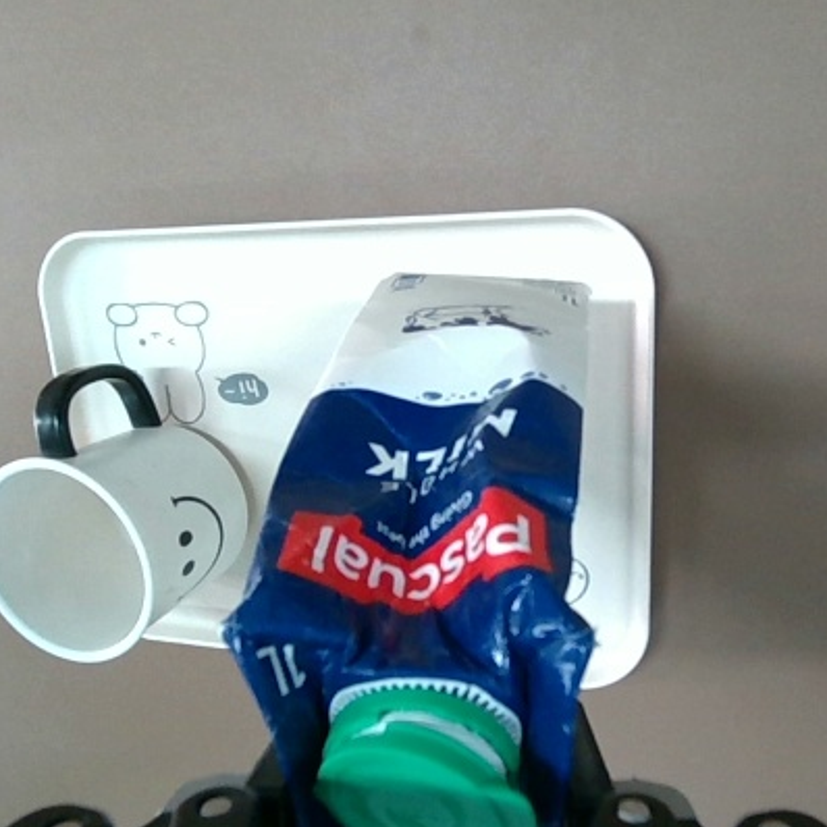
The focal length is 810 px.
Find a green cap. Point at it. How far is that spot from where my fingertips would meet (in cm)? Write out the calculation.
Where the fingertips would meet: pixel (446, 744), depth: about 16.4 cm
Green cap: pixel (427, 771), depth: about 11.6 cm
Forward = object depth - fingertip depth = 11.6 - 16.4 = -4.8 cm
Right of the fingertips: about 0.0 cm
Down from the fingertips: about -1.3 cm
Distance = sqrt(forward^2 + right^2 + down^2) = sqrt((-4.8)^2 + 0.0^2 + (-1.3)^2) = 5.0 cm
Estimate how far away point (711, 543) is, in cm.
36.2
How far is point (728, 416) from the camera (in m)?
0.345
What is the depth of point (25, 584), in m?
0.376
